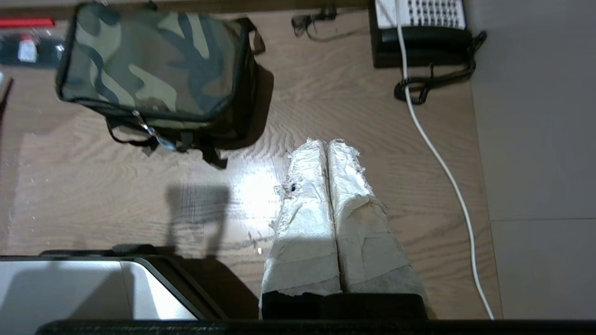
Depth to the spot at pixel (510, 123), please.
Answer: 55.1 cm
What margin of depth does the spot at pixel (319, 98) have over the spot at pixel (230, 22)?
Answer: 15.8 cm
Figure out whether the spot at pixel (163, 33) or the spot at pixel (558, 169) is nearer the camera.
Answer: the spot at pixel (558, 169)
